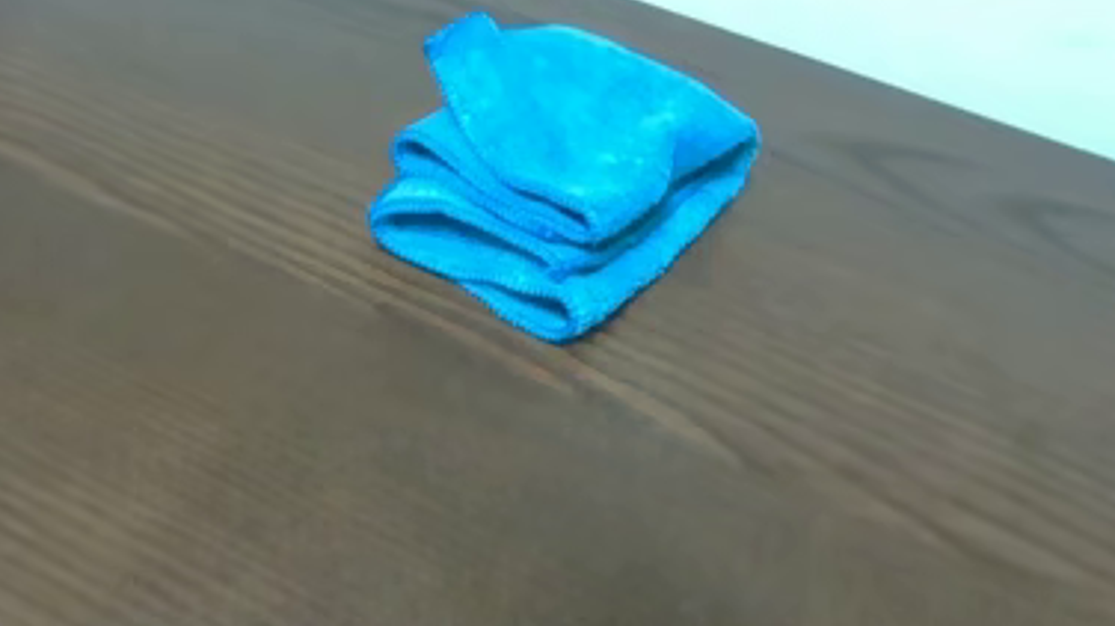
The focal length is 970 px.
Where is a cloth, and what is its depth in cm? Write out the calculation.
Pixel: (576, 164)
Opposite edges: (430, 115), (687, 244)
Size in pixels = √((687 − 430)² + (244 − 115)²) = 288 px
Actual size ≈ 11.4 cm
Depth = focal length × actual size / size in pixels = 970 × 11.4 / 288 = 38.4 cm
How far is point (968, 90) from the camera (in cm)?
57.3
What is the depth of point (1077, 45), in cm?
54.1
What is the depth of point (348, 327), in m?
0.338
